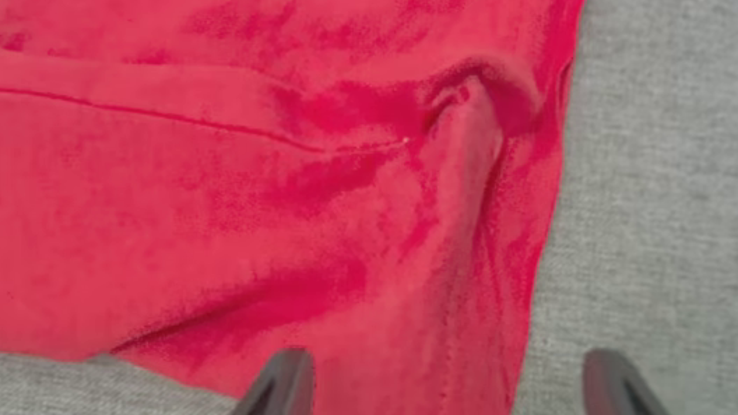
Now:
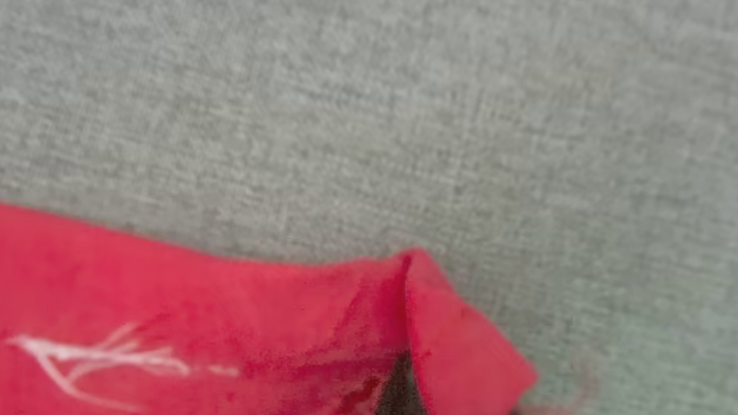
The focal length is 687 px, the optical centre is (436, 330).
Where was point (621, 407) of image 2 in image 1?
out of view
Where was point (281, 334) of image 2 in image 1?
out of view
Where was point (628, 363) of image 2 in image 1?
out of view
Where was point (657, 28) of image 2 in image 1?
out of view
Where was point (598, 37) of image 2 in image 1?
out of view
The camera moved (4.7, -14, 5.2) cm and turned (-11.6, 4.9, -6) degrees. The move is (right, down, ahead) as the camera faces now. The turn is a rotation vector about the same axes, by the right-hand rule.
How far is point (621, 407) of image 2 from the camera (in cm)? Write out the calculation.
In image 1: out of view, so can't triangulate
Estimated depth ≈ 10.2 cm
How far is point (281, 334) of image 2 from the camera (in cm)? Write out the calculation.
In image 1: out of view, so can't triangulate
Estimated depth ≈ 9.2 cm
